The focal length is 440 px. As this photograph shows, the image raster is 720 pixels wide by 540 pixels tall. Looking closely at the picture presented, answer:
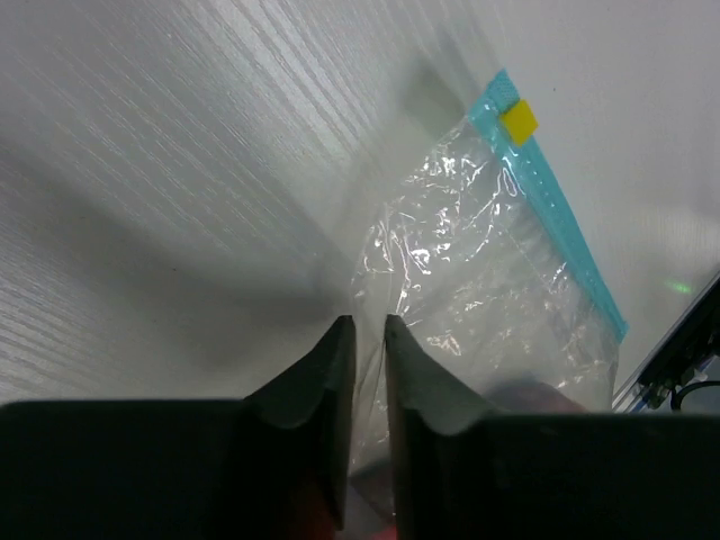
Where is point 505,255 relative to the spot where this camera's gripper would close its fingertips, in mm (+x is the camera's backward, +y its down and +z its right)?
(-40, -25, 59)

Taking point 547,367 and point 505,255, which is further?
point 547,367

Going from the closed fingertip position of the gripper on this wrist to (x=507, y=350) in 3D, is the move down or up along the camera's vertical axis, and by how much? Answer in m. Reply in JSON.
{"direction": "down", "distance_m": 0.022}

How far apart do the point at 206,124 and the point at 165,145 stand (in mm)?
10

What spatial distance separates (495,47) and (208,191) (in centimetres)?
9.9

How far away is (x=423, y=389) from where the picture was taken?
8.4 cm

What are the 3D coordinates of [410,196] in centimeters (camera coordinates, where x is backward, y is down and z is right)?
(-14.5, -2.4, 1.5)

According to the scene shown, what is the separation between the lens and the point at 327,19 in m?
0.106

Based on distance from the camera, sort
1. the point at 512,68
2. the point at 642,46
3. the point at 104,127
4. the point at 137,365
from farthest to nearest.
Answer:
the point at 642,46 → the point at 512,68 → the point at 137,365 → the point at 104,127

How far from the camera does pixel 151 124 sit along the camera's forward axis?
96mm

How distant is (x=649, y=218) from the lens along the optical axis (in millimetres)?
252

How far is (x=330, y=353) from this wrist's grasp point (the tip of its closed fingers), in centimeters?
4.3

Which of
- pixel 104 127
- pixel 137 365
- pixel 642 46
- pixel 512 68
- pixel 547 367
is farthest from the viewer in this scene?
pixel 547 367

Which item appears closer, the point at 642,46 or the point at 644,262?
the point at 642,46

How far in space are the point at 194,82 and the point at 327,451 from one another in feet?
0.269

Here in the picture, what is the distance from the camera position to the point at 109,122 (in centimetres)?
9.1

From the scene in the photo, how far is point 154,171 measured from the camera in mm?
100

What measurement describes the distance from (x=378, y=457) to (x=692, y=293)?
31.7cm

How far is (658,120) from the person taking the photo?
210 millimetres

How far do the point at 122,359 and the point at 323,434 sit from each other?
0.250ft

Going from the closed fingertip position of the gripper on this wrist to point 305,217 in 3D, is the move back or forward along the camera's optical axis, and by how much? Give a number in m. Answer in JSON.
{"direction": "back", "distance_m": 0.022}

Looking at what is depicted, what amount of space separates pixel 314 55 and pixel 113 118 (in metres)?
0.049

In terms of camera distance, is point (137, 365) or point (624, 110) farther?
point (624, 110)

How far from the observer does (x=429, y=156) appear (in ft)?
0.467

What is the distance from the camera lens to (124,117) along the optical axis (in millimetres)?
92

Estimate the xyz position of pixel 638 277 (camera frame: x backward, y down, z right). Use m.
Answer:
(-0.281, 0.004, 0.176)

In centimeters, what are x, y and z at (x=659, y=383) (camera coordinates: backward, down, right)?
(-40.0, 10.3, 27.0)
